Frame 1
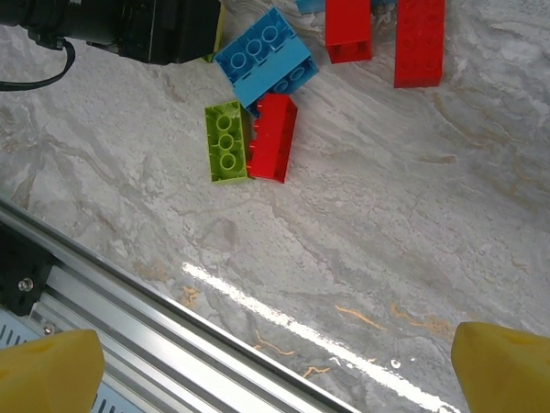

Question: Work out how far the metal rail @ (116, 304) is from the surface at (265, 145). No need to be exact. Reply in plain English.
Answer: approx 21 cm

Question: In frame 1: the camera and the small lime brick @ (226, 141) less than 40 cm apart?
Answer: Yes.

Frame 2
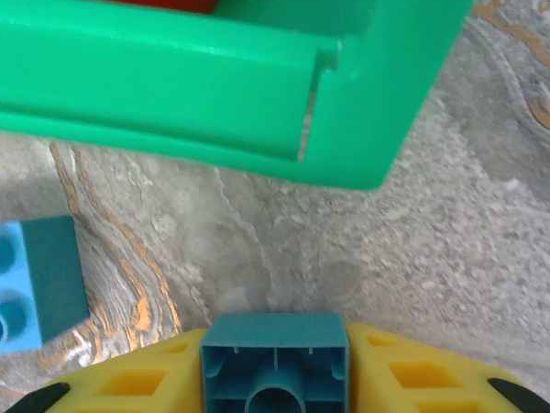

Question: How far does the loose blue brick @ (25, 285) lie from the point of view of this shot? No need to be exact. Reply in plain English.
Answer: It's roughly 8 cm from the lens.

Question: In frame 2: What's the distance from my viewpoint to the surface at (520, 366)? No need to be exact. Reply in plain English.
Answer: It's about 9 cm away.

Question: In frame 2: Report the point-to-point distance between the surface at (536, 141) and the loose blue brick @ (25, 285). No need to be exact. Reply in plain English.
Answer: Roughly 13 cm.

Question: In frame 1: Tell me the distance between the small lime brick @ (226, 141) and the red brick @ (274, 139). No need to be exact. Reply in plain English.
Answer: Best guess: 5 cm.

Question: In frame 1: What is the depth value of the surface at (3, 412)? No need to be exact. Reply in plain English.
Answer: Somewhere near 6 cm.

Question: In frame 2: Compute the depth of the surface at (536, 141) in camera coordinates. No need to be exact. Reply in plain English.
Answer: 9 cm or so.

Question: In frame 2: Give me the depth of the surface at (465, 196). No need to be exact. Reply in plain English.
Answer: The depth is 9 cm.

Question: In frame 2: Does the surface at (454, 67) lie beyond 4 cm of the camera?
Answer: Yes.

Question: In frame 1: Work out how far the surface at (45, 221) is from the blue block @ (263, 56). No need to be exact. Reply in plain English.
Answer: About 28 cm.

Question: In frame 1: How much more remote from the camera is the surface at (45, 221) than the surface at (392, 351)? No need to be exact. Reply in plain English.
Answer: Around 10 cm, I think.

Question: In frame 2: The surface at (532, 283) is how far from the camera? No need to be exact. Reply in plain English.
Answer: 9 cm from the camera.

